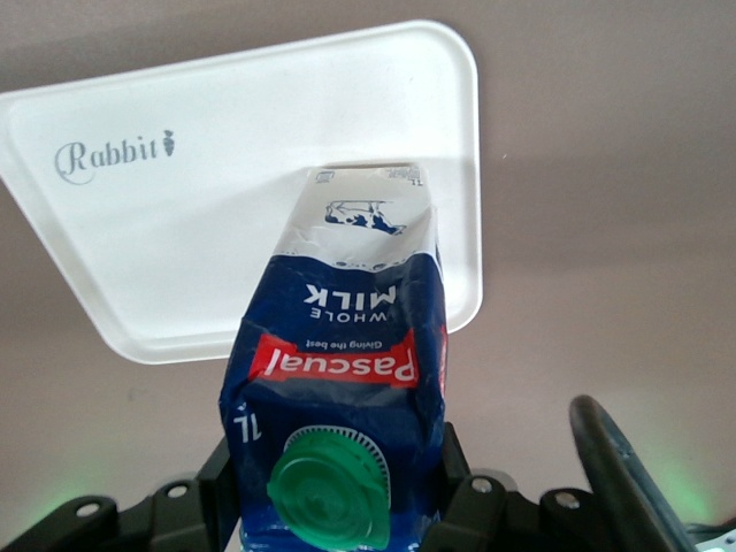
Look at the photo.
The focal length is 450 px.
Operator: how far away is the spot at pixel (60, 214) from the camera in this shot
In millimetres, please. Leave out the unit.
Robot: 309
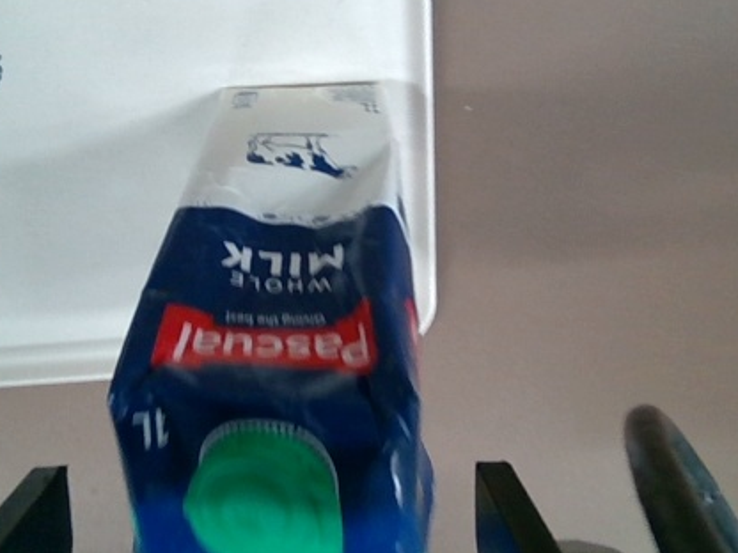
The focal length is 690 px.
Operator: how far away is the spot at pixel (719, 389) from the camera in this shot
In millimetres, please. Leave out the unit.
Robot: 432
